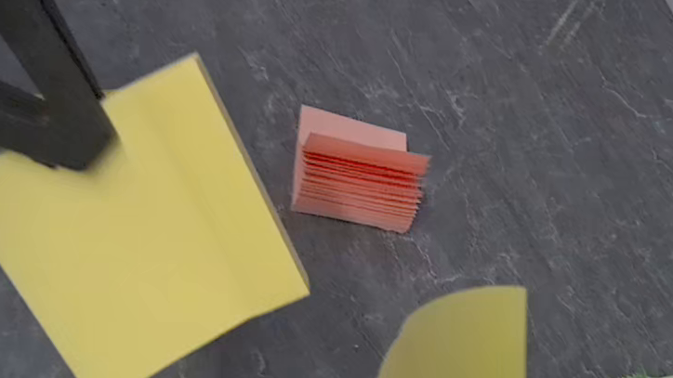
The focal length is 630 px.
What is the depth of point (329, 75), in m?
0.456
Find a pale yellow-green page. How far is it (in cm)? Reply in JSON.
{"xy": [145, 252], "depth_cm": 17.3}
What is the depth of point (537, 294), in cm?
42.7
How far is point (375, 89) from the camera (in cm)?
46.5
